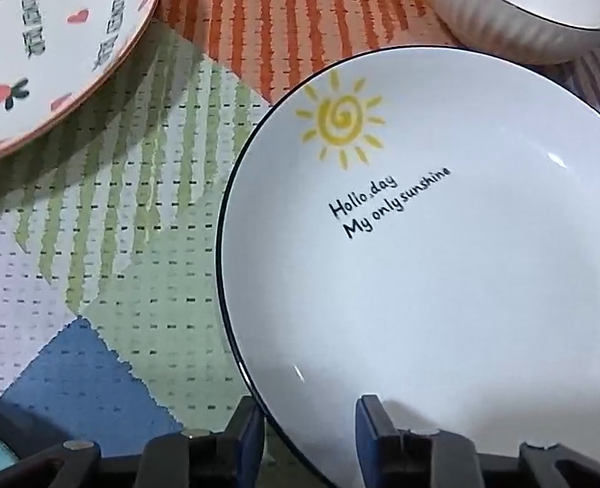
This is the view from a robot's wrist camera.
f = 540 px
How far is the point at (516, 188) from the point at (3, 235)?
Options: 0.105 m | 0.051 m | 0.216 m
0.216 m
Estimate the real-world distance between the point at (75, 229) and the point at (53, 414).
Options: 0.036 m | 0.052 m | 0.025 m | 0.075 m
0.075 m
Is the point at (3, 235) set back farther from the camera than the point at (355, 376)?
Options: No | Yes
Yes
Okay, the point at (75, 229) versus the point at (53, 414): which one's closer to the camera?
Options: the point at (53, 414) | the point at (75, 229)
the point at (53, 414)
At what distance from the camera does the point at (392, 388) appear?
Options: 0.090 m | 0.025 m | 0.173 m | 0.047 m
0.173 m
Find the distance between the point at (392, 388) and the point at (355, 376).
0.014 m
